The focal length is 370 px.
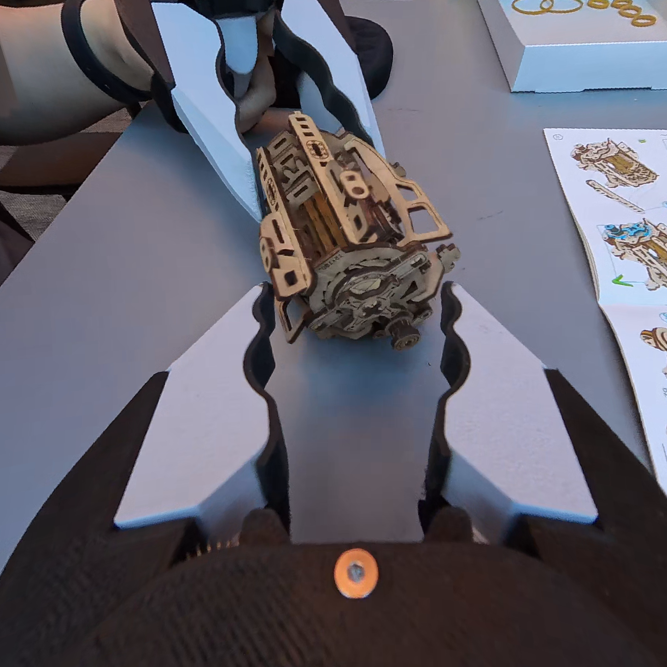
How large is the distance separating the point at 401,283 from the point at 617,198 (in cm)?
18.0

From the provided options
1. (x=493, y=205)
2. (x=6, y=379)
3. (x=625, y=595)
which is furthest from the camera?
(x=493, y=205)

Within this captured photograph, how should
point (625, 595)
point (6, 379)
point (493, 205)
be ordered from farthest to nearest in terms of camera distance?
point (493, 205) > point (6, 379) > point (625, 595)

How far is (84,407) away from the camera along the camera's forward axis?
0.611 ft

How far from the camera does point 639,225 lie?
197mm

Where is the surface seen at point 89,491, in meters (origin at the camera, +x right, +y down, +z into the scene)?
(-0.042, 0.027, 0.070)

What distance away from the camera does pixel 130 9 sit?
0.525 ft

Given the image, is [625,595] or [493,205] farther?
[493,205]

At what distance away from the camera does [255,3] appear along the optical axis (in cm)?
18.2

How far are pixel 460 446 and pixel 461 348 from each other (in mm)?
32

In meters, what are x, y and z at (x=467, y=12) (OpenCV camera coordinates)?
(0.139, -0.330, 0.353)

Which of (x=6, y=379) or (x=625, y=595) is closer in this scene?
(x=625, y=595)

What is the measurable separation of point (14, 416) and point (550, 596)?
22.4 centimetres

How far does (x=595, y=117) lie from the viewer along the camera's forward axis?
254 mm

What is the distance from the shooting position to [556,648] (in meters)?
0.043

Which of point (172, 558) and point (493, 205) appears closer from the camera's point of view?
point (172, 558)

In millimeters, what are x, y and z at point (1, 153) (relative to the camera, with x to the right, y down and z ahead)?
(-1291, -716, 1541)

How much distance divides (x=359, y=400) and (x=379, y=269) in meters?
0.069

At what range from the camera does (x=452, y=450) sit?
71mm

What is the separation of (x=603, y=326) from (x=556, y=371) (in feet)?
0.399

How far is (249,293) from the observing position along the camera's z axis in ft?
0.406

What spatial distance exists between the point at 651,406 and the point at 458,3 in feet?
1.435

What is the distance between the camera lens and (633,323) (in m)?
0.170
